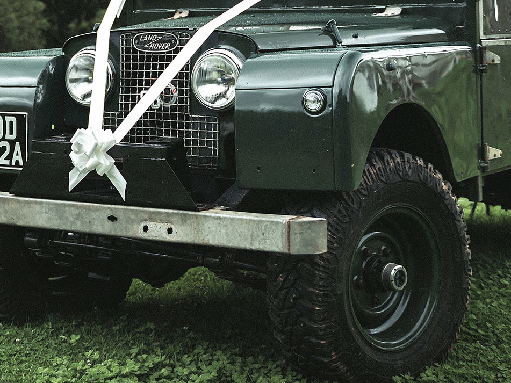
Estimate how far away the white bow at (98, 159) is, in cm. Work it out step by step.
Endpoints: (77, 129), (123, 200)
True span ≈ 36.5 cm
Span in the image = sqrt((123 - 77)^2 + (200 - 129)^2) = 85 px
Focal length ≈ 990 px
Distance from the camera = focal length * true span / span in the image = 990 * 36.5 / 85 = 425.1 cm
